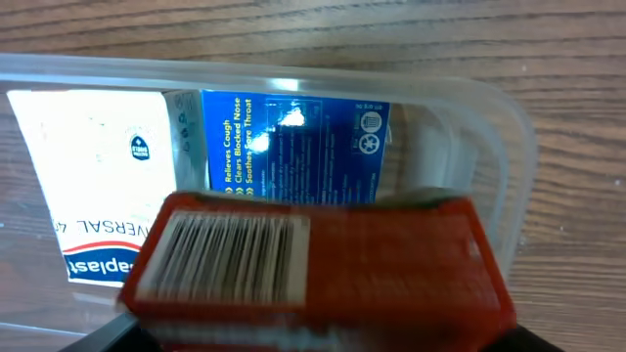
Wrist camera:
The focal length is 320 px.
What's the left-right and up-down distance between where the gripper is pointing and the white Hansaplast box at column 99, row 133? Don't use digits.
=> Ten centimetres to the left, three centimetres up.
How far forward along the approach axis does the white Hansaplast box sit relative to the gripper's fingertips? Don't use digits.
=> Six centimetres.
